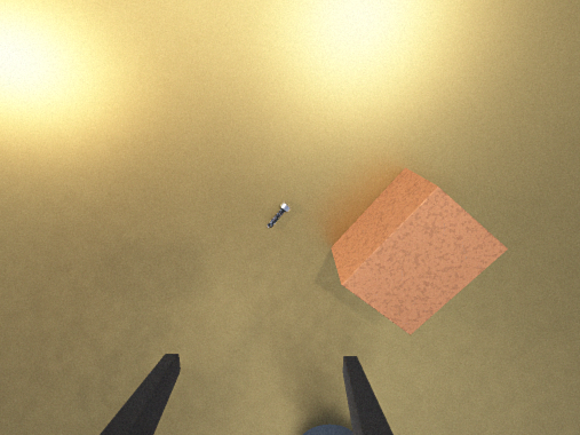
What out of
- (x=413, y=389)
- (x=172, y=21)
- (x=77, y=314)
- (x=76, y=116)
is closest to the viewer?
(x=172, y=21)

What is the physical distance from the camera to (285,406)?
43.8 centimetres

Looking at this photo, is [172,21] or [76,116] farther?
[76,116]

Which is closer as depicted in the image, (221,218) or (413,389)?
(221,218)

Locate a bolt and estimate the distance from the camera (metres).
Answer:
[279,213], 0.335 metres

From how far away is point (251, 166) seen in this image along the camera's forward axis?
1.071 ft

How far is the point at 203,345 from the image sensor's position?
1.320ft

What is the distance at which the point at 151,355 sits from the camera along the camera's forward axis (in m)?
0.408

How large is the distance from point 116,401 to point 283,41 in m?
0.487

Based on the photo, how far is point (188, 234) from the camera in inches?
13.83

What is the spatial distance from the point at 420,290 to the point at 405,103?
0.174 meters

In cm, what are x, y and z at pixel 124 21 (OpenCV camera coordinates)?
(-14.5, -17.2, 28.3)

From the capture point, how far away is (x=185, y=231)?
1.150 feet

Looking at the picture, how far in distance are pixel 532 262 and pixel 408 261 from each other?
0.638 feet

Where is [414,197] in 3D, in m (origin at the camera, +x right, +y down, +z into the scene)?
(0.106, -0.017, 0.274)

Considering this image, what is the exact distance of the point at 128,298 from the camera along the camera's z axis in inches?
14.91

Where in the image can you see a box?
[413,251]

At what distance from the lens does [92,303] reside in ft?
1.251

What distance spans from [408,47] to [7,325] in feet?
1.779
